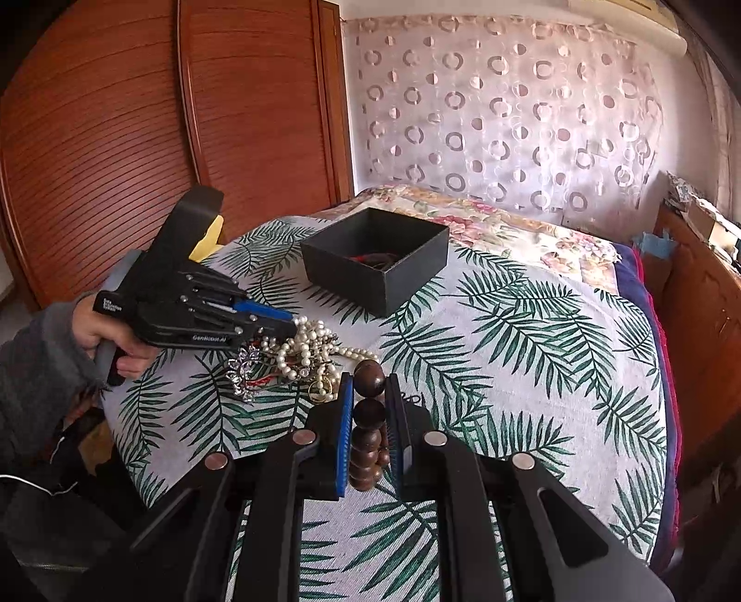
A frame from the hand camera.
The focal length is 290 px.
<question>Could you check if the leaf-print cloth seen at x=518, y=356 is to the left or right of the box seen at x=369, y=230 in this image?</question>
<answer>right</answer>
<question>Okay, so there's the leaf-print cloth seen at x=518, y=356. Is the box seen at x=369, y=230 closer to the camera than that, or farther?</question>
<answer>farther</answer>
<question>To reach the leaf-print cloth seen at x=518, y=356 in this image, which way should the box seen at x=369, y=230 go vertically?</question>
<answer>down</answer>
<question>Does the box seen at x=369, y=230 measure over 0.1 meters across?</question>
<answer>Yep</answer>
